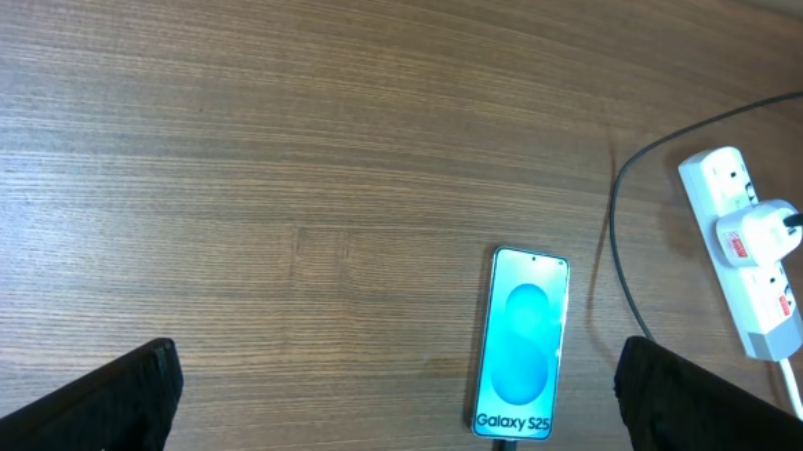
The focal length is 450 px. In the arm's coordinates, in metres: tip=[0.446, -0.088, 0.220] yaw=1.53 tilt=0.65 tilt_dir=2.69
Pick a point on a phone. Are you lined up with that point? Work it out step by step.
Phone: at (523, 344)
Going straight down, the gripper lands at: (302, 290)
Gap right in the image ≈ 0.174 m
Gap up in the image ≈ -0.043 m
Image right, in the arm's axes = (cos(yaw), sin(yaw)) = (cos(1.53), sin(1.53)) = (0.041, 0.999)
Image up, in the arm's axes = (-sin(yaw), cos(yaw)) = (-0.999, 0.041)
Move = gap right × image right + gap up × image up = 0.174 × (0.041, 0.999) + (-0.043) × (-0.999, 0.041) = (0.050, 0.172) m
Target = tip + move = (0.446, -0.088) + (0.050, 0.172) = (0.496, 0.084) m
Length of the move = √(0.050² + 0.172²) = 0.179 m
Lined up (within 0.02 m)? 0.179 ≥ 0.02, so no
